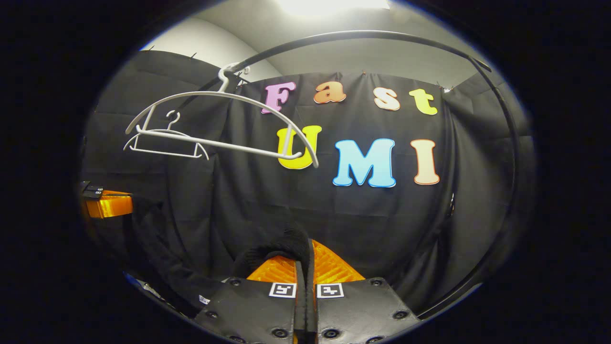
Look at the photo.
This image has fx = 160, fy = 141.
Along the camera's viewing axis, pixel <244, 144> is 106.3 centimetres out.
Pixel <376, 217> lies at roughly 74.9 centimetres from the camera.
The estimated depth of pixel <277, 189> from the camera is 96.3 centimetres.
